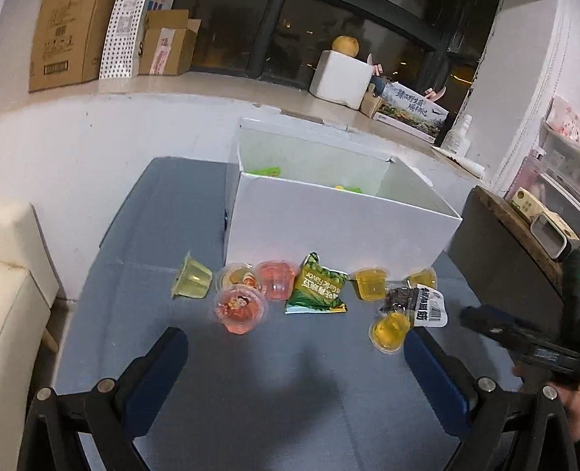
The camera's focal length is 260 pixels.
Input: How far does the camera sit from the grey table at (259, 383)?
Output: 19.3 cm
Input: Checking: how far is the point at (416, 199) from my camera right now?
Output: 38.9 cm
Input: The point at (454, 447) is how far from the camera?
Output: 16.1 cm
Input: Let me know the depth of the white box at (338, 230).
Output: 27.1 cm
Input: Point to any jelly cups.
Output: (241, 309)
